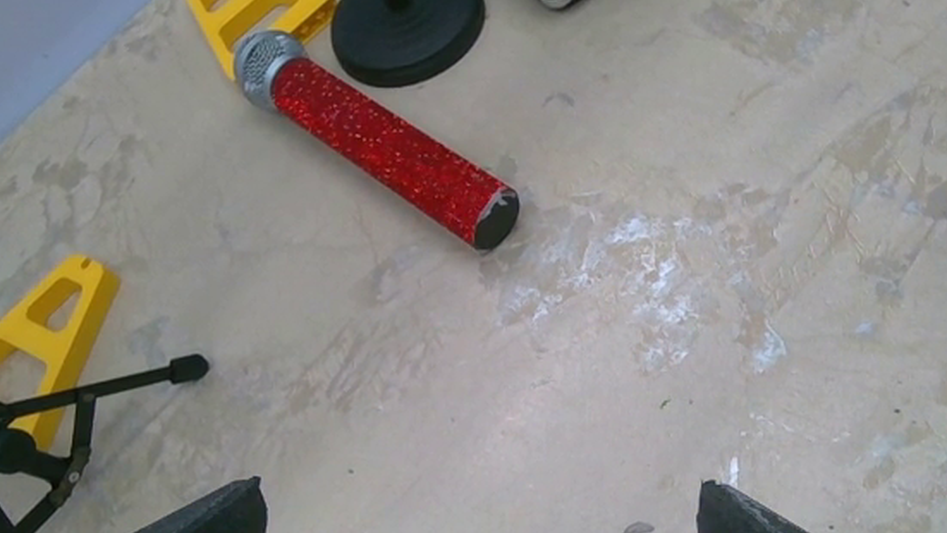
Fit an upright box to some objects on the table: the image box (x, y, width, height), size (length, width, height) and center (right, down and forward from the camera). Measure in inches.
red glitter microphone: [234, 31, 285, 220], [8.6, 1.7, 1.9], [-2.4, -2.9, 18.5] in

